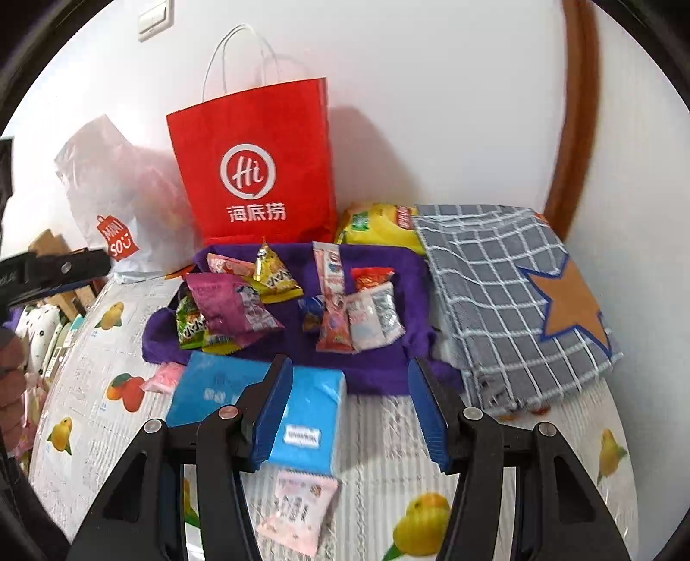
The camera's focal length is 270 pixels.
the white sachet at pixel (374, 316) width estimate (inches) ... 2.2
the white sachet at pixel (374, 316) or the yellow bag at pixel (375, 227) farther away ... yellow bag
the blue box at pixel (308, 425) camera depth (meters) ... 0.178
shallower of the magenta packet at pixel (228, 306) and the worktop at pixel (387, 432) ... worktop
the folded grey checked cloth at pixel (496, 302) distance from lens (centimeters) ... 30.2
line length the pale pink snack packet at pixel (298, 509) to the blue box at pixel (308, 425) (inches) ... 3.1
